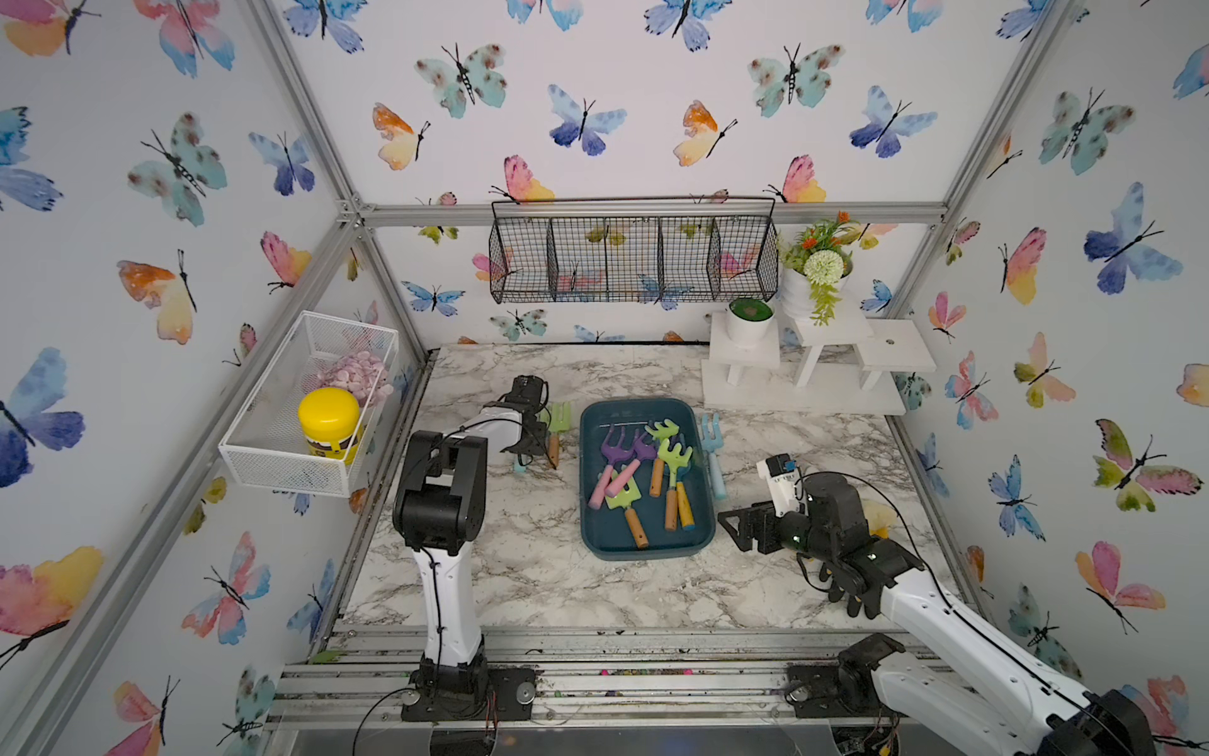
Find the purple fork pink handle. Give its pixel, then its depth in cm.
(613, 454), 103.4 cm
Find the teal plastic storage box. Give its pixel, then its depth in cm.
(608, 533), 91.6 cm
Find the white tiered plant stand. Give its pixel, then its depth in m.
(808, 368), 1.093 m
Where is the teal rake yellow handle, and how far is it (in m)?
(686, 517), 0.928 m
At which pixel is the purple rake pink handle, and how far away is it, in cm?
(643, 449), 103.9 cm
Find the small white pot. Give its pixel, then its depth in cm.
(749, 319), 97.4 cm
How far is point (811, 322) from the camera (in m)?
0.865
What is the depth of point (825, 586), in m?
0.858
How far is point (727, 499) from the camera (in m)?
0.974
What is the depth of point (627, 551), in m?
0.905
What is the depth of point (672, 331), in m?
1.261
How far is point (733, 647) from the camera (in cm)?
82.2
